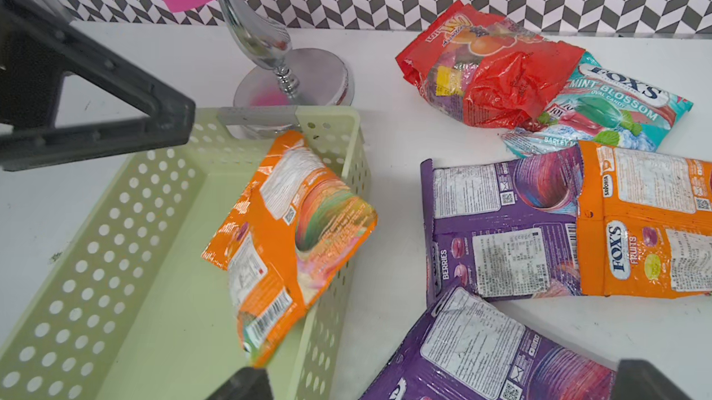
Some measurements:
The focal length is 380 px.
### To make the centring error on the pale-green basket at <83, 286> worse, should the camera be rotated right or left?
Right.

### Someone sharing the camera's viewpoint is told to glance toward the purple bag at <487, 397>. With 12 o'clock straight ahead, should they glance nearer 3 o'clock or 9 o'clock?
3 o'clock.

